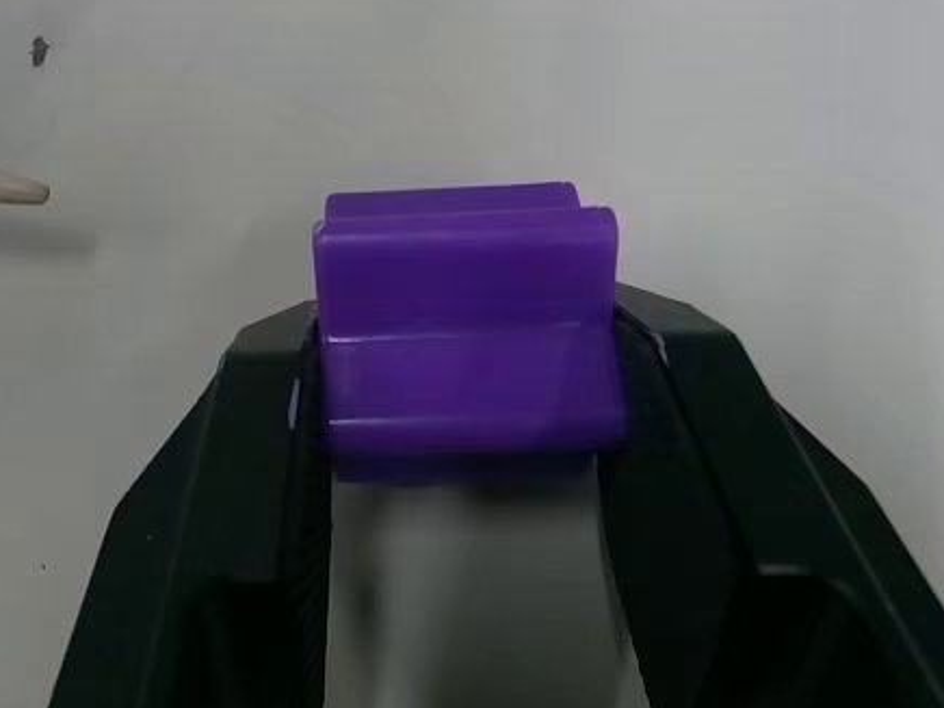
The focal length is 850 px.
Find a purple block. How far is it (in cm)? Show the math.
Position in the image: (464, 317)
Endpoints: (324, 339), (611, 325)
Apparent size = sqrt((611 - 324)^2 + (339 - 325)^2) = 287 px
True size: about 2.9 cm
Distance = focal length * true size / apparent size = 850 * 2.9 / 287 = 8.6 cm
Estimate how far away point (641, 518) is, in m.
0.075
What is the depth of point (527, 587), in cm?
8.7
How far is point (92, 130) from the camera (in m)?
0.129
